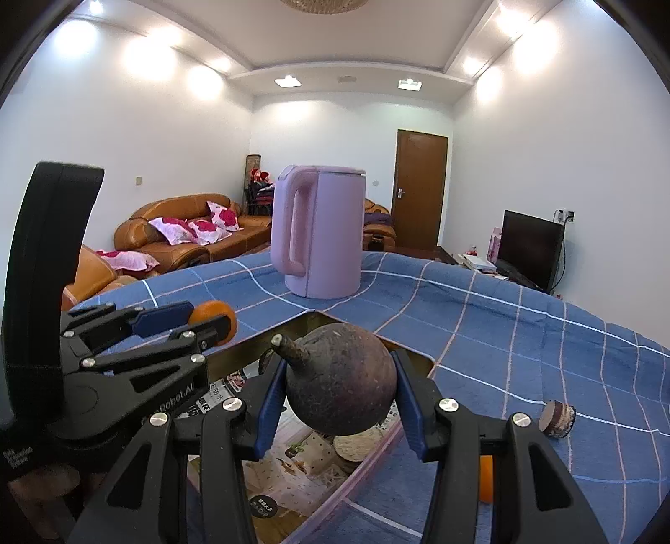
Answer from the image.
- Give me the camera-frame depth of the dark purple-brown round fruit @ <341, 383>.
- Somewhere near 8.4 centimetres.
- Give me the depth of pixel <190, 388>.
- Somewhere near 9.0 centimetres.
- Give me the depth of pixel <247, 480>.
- Somewhere near 13.0 centimetres.
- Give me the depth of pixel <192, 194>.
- Somewhere near 270.8 centimetres.
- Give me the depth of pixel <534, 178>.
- Somewhere near 145.7 centimetres.
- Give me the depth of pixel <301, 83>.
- Somewhere near 316.9 centimetres.
